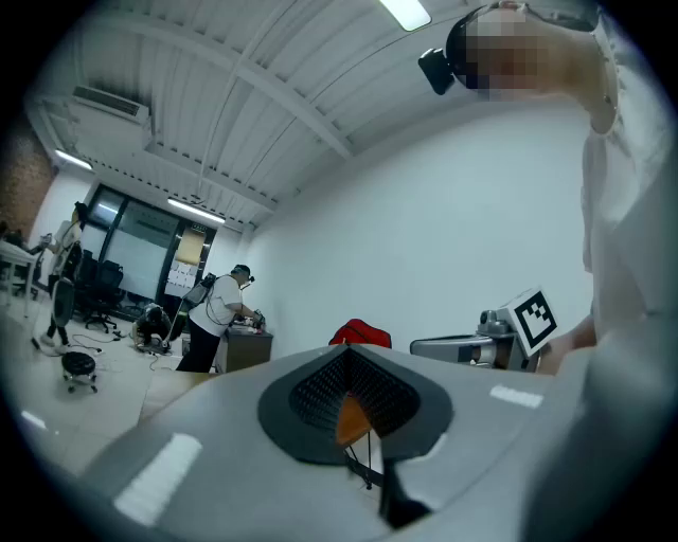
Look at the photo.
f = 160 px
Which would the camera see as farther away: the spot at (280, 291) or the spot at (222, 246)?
The spot at (222, 246).
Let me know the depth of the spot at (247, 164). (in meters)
1.92 metres.
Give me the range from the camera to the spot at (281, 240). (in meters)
2.15 metres.
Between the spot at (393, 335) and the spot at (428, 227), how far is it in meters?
0.64 metres.
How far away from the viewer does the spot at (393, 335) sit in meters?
0.81 metres.
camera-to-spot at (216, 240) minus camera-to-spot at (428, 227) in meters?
2.33 metres.
